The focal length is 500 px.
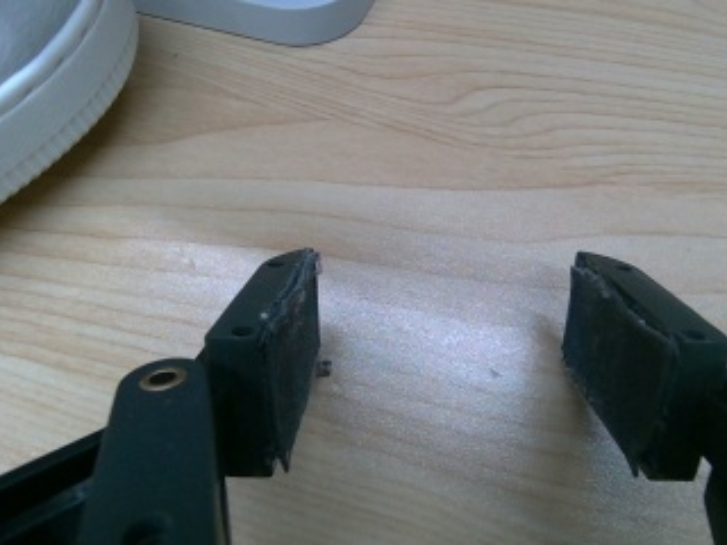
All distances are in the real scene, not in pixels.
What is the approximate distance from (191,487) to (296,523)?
5.0 cm

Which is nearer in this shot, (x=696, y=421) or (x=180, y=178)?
(x=696, y=421)

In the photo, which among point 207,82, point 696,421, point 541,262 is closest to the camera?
point 696,421

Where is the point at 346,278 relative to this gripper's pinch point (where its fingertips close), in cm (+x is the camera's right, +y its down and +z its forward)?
(-2.2, -0.5, 0.5)

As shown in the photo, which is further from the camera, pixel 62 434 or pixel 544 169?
pixel 544 169

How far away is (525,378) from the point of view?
0.102 metres

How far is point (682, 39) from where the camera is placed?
152 mm

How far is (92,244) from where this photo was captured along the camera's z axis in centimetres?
12.6

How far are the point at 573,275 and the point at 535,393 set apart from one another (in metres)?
0.030

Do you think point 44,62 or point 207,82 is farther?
point 207,82

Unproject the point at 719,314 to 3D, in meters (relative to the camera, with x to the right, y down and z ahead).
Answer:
(0.081, 0.010, 0.106)

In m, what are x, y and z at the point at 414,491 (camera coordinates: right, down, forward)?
(0.010, 0.042, 0.094)

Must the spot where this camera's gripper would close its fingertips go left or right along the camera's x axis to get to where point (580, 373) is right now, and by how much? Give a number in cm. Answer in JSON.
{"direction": "right", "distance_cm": 2.3}

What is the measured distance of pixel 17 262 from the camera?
0.408 feet

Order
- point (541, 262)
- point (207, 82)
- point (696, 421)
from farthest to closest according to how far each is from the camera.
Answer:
point (207, 82) → point (541, 262) → point (696, 421)

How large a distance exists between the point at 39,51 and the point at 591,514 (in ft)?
0.508

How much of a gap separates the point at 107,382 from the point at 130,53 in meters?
0.087

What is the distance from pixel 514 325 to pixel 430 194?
0.041m

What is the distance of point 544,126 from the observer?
0.137 m

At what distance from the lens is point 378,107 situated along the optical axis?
0.471 feet

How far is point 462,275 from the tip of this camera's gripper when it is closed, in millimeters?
9

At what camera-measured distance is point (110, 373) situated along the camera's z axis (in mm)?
109

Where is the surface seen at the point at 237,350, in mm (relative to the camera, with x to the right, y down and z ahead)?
(-16, 10, 66)

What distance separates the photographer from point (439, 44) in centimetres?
15.6

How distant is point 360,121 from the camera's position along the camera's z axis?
0.141 metres

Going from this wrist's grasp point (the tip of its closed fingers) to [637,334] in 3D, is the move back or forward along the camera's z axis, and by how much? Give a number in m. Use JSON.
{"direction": "back", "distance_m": 0.045}
